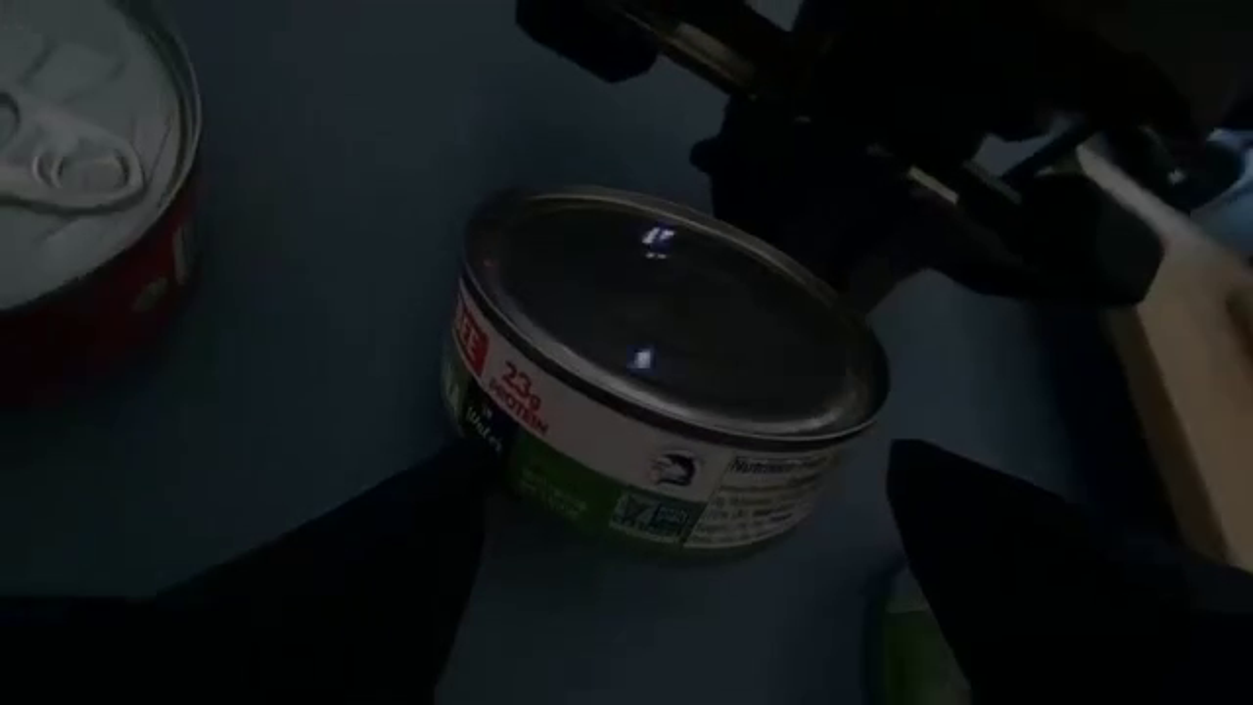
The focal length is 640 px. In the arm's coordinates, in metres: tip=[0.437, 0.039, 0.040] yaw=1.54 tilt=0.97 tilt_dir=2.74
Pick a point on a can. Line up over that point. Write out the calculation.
Can: pixel (668, 369)
Going straight down, the gripper lands at: (693, 464)
Error right in the picture ≈ -0.010 m
Error up in the picture ≈ 0.012 m
Picture right, in the arm's axes = (cos(yaw), sin(yaw)) = (cos(1.54), sin(1.54)) = (0.031, 1.000)
Picture up, in the arm's axes = (-sin(yaw), cos(yaw)) = (-1.000, 0.031)
Move = error right × picture right + error up × picture up = -0.010 × (0.031, 1.000) + 0.012 × (-1.000, 0.031) = (-0.012, -0.010) m
New position = tip + move = (0.437, 0.039) + (-0.012, -0.010) = (0.425, 0.029) m
Length of the move = √((-0.012)² + (-0.010)²) = 0.016 m
Lined up to begin with (within 0.02 m)? 0.016 < 0.02, so yes
